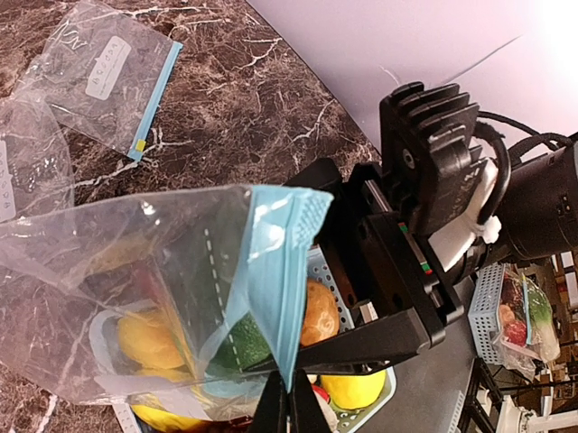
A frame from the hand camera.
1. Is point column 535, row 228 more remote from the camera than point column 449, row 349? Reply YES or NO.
NO
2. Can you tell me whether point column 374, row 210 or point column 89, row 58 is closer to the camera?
point column 374, row 210
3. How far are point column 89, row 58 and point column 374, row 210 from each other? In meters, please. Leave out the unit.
0.384
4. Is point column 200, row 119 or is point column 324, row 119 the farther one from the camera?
point column 324, row 119
